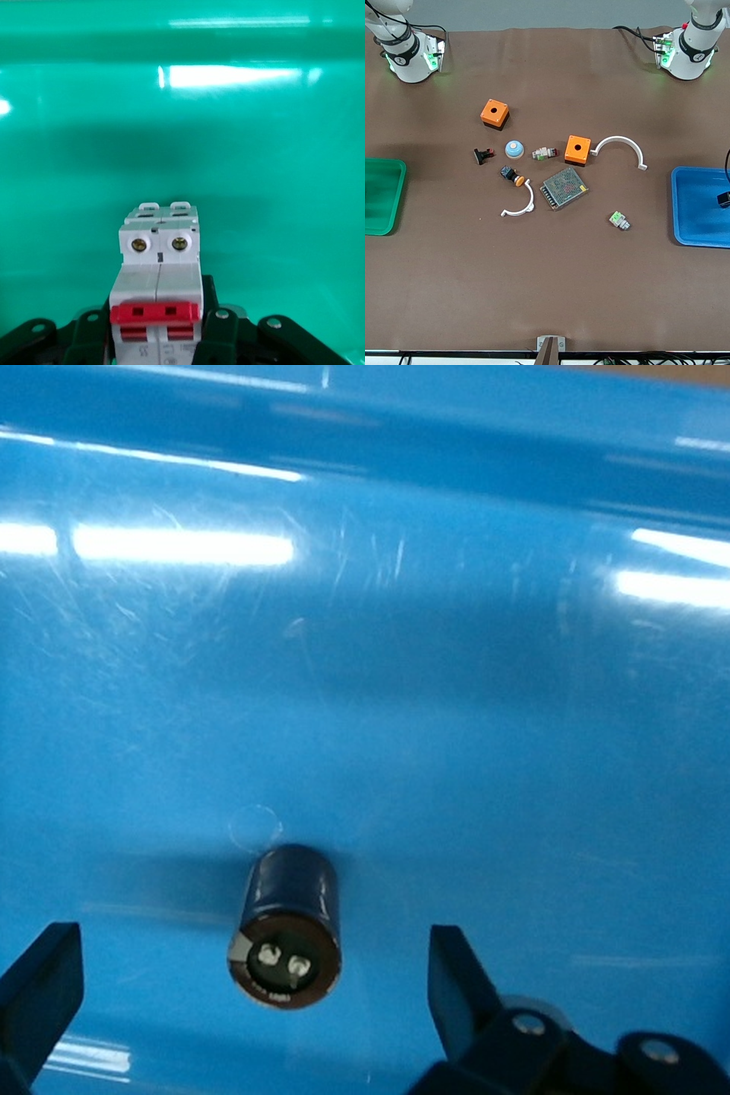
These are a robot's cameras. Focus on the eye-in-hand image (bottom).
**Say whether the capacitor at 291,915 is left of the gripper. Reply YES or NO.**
NO

